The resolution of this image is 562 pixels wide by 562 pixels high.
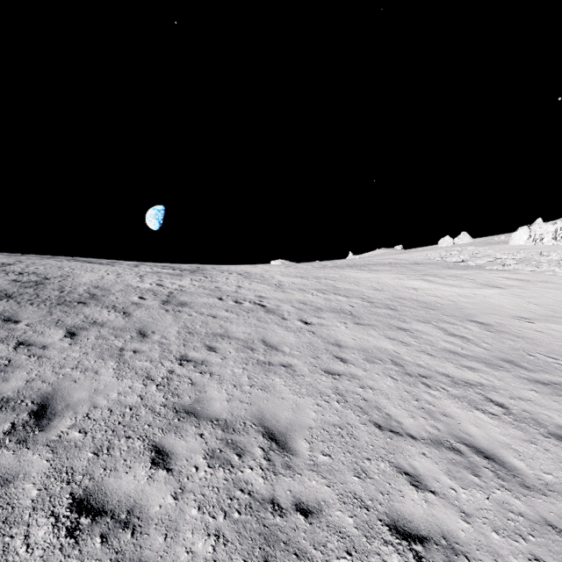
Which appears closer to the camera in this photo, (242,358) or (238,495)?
(238,495)

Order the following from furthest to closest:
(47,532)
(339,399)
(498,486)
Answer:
(339,399) → (498,486) → (47,532)

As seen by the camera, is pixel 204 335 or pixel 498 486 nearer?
pixel 498 486

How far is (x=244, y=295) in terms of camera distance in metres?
16.2

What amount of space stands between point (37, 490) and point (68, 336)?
18.4 feet

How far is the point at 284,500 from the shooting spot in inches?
157

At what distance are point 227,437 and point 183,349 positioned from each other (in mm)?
3812

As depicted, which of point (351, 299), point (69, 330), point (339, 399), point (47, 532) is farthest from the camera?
point (351, 299)

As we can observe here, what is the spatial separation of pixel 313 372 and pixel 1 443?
6.24m

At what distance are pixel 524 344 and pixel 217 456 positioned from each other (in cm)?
1273

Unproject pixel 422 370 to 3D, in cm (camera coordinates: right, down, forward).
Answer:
(439, 276, 870)

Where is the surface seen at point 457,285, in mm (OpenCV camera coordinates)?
(12991, 356, 20734)

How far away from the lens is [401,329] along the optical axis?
1216 centimetres

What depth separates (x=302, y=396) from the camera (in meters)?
6.61

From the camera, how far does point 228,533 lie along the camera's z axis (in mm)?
3469

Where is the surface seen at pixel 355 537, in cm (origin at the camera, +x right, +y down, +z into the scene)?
(96, 331, 362)

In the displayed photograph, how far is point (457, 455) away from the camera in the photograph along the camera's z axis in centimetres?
537

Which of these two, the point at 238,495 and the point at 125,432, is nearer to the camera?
the point at 238,495

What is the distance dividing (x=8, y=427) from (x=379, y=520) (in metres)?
5.93

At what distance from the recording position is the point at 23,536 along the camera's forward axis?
10.3 feet

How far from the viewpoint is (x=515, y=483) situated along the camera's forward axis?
16.0 feet

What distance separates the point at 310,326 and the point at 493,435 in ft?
22.0

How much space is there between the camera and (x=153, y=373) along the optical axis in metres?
6.79
